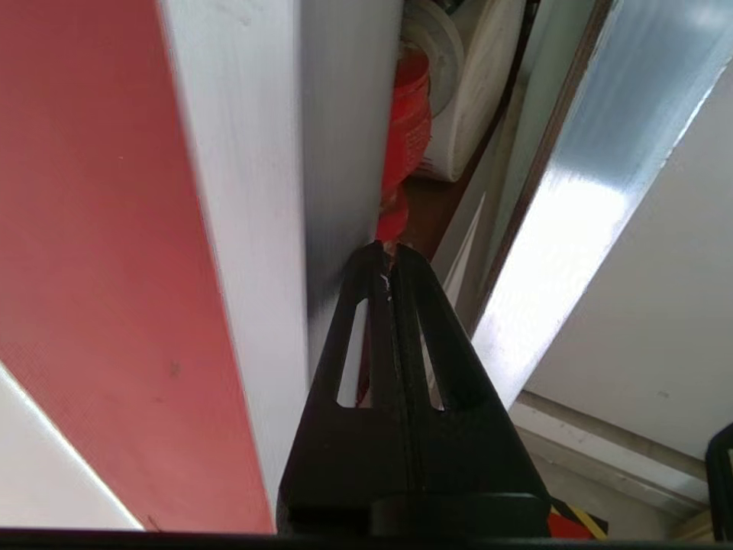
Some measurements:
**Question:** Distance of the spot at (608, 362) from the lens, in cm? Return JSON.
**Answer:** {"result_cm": 111.8}

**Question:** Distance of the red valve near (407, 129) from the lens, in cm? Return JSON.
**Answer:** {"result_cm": 31.9}

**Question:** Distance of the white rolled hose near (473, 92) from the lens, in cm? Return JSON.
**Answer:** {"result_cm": 51.3}

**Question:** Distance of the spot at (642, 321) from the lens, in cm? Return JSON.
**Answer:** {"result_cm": 100.9}

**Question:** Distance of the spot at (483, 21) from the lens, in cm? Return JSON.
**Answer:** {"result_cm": 48.7}

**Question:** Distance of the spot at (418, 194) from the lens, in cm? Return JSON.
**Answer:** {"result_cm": 54.2}

